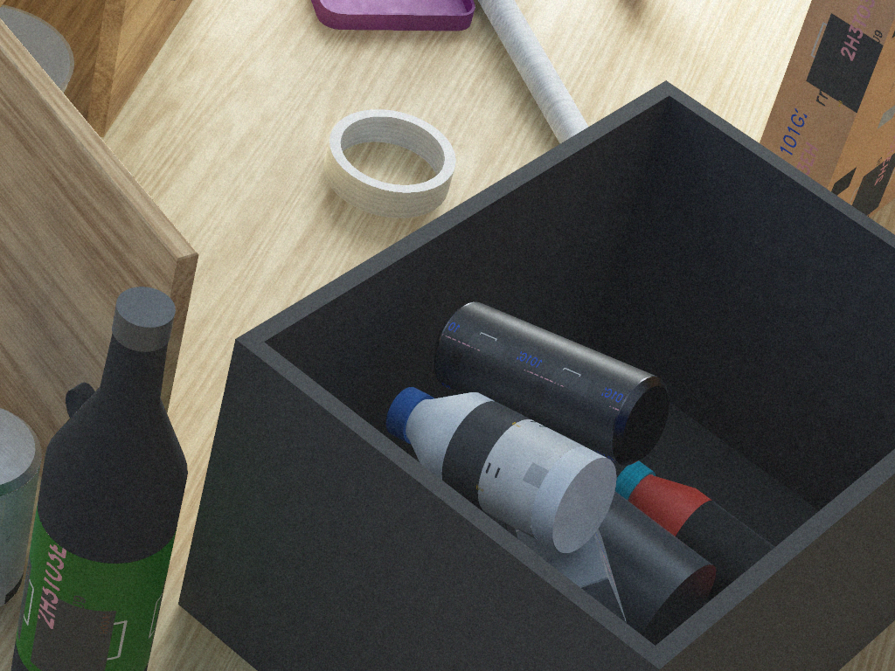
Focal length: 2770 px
What's the depth to the can at column 552, row 382? Tell me briefly. I'd estimate 1.54 meters.
Estimate the camera's range to the bottle at column 508, row 465. Tell me briefly. Depth: 1.52 meters.
camera to the surface at column 118, row 421 distance pls
Tell me briefly. The surface at column 118, row 421 sits about 1.43 meters away.
How far is the surface at column 31, row 78 to the bottle at column 508, row 465? Tell me briefly. About 0.35 meters.
Distance of the surface at column 326, row 140 from the lens? Tell me briefly. The surface at column 326, row 140 sits about 2.01 meters away.
What's the distance to the surface at column 696, row 204 from the camera position? Tell me briefly. I'd estimate 1.78 meters.
